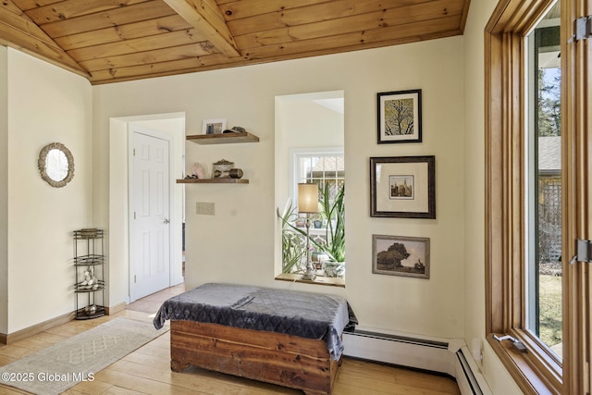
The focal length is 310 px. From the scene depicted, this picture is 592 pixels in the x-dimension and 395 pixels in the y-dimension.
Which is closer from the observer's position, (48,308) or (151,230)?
(48,308)

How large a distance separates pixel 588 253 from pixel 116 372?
2.80 m

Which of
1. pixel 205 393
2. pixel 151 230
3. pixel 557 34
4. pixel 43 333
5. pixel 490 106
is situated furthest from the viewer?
pixel 151 230

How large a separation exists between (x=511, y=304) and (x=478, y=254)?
36 cm

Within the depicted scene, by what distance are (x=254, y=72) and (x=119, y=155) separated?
1.86 metres

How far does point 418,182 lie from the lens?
2.36 meters

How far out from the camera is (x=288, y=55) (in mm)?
2688

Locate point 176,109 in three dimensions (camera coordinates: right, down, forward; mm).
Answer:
(-1180, -866, 3088)

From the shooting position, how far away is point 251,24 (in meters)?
2.49

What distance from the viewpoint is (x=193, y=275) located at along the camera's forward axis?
9.91ft

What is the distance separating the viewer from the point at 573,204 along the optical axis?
3.03 ft

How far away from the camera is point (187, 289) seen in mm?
3051

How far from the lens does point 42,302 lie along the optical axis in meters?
2.96

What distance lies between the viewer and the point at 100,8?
99.6 inches

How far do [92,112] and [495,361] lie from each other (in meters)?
4.10

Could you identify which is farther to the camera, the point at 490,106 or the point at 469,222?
the point at 469,222

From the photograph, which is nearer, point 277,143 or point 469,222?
point 469,222

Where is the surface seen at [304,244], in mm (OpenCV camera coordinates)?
(89, 479, 3184)

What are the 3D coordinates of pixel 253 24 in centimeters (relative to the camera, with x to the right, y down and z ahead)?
(-33, -137, 248)

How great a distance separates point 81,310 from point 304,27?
3552 millimetres

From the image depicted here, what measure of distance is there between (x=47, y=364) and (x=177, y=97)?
8.07 ft

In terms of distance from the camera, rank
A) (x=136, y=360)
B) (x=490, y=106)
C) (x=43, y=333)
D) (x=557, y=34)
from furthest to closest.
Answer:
(x=43, y=333)
(x=136, y=360)
(x=490, y=106)
(x=557, y=34)

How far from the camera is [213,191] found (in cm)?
296
